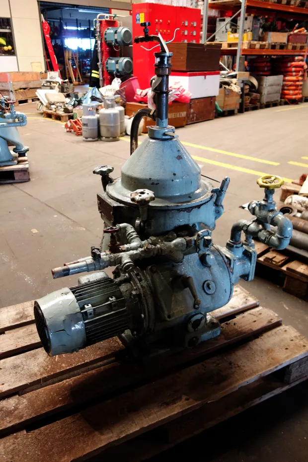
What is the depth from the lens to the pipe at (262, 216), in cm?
141.5
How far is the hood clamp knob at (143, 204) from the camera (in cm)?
107.8
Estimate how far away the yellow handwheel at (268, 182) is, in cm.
132.2
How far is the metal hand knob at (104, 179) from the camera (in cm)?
126.8
